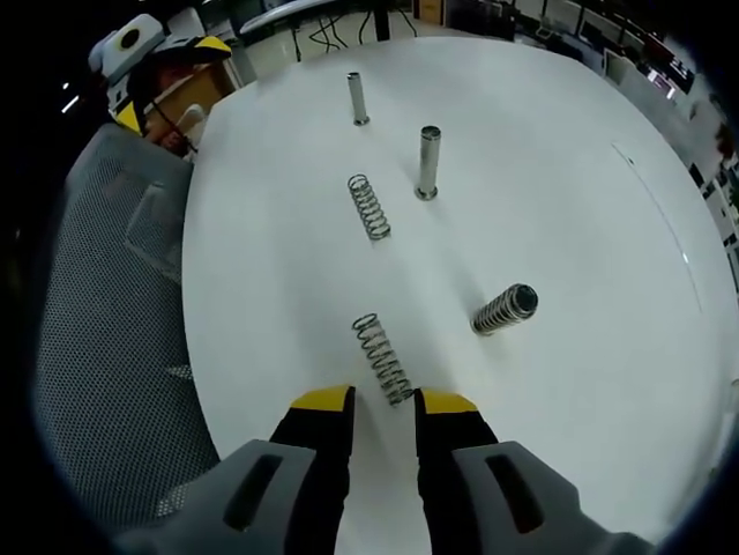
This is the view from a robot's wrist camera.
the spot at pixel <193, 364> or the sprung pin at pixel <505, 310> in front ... The sprung pin at pixel <505, 310>.
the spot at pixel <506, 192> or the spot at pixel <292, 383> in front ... The spot at pixel <292, 383>.
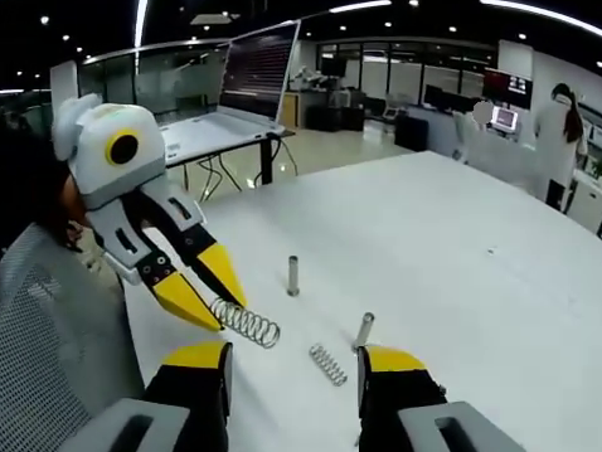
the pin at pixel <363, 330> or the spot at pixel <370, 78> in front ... The pin at pixel <363, 330>.
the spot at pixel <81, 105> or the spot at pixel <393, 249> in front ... The spot at pixel <81, 105>.
